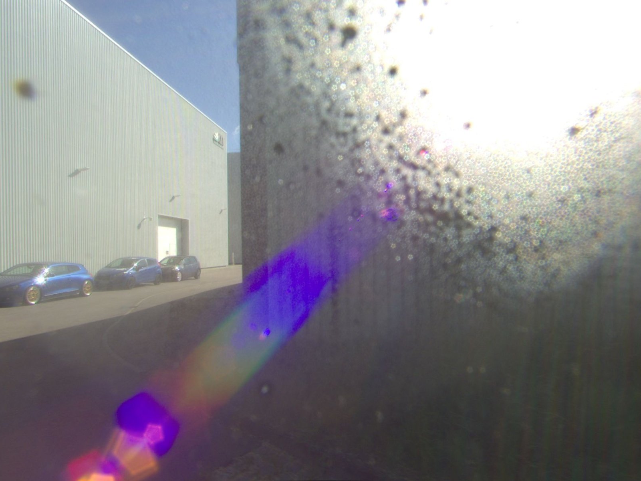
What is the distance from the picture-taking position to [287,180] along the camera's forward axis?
5.29 meters

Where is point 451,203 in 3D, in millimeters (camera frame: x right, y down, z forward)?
(1675, -456, 5033)

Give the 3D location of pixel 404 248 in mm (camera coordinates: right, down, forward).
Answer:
(1088, 105, 5119)

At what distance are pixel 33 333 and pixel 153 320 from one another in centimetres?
235

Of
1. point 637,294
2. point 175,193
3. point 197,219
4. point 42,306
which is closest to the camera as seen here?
point 637,294

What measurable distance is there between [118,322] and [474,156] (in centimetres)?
874

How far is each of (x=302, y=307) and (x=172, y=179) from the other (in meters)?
29.7

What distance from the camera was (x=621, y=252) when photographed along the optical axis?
479 cm

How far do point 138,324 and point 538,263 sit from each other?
8.26 meters

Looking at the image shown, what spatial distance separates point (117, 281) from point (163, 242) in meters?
14.2

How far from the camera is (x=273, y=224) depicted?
5.31m

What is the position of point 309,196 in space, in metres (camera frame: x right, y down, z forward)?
(-0.14, -0.56, 5.26)

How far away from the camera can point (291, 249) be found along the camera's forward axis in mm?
5276

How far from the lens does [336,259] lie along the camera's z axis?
5185 mm

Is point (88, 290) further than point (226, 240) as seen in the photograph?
No

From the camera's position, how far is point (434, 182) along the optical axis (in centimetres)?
505

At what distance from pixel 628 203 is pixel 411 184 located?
2612 millimetres

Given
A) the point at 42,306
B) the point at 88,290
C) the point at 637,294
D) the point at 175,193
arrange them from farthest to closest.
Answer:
the point at 175,193 → the point at 88,290 → the point at 42,306 → the point at 637,294

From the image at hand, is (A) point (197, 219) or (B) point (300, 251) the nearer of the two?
(B) point (300, 251)

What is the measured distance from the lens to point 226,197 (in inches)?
1717

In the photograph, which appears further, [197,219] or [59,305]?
[197,219]

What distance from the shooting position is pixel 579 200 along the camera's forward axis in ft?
15.9

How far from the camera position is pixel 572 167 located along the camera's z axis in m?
4.86
